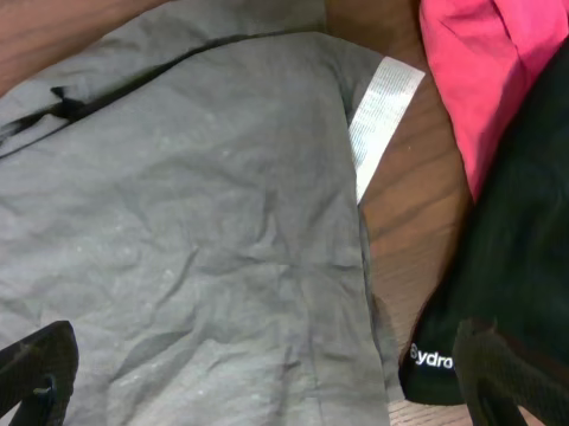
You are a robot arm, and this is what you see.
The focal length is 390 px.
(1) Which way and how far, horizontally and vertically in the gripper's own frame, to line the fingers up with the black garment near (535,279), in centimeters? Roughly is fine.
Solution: To line the gripper up with the black garment near (535,279) in its own frame, it should move 17 centimeters right and 7 centimeters down.
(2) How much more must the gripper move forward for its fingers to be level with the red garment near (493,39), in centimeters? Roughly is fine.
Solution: Close to 18 centimeters.
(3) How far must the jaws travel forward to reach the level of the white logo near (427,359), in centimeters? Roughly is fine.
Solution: About 12 centimeters.
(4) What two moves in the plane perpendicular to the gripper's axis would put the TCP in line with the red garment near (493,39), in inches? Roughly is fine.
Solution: The alignment correction needed for the red garment near (493,39) in the gripper's own frame is 5 inches right and 3 inches up.
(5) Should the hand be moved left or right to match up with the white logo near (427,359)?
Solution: Right!
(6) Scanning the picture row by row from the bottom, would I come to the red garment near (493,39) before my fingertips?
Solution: No.
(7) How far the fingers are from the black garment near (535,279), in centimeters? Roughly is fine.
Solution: About 22 centimeters.
